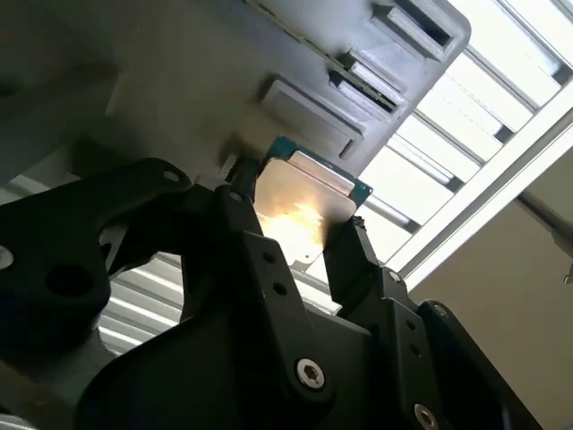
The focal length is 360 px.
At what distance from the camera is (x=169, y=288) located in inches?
10.79

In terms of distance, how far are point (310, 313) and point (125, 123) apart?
0.167m

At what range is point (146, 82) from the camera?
188 millimetres

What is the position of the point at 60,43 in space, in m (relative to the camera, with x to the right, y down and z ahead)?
(-0.114, -0.087, 0.177)

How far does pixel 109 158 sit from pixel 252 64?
0.333ft

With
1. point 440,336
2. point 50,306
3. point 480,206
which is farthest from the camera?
point 480,206

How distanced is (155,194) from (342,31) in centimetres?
13.4

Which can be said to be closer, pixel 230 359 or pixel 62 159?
pixel 230 359

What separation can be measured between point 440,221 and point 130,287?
0.772 feet

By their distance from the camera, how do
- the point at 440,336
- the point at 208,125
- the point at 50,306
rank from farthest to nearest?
the point at 208,125 → the point at 440,336 → the point at 50,306

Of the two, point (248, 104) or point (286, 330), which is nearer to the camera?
point (286, 330)

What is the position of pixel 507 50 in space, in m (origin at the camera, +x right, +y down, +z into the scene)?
(0.120, -0.089, 0.189)

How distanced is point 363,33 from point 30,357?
183 mm

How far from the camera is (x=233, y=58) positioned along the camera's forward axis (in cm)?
18.3

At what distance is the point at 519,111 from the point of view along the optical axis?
207 mm

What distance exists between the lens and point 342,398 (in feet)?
0.224

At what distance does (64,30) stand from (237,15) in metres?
0.087

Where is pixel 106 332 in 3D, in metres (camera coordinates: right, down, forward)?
(-0.153, 0.101, 0.300)

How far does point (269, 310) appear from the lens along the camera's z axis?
70 millimetres

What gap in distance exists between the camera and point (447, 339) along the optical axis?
0.102 meters

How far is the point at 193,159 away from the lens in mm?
211

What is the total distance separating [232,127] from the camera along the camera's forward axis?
0.660 ft

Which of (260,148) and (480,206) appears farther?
(480,206)
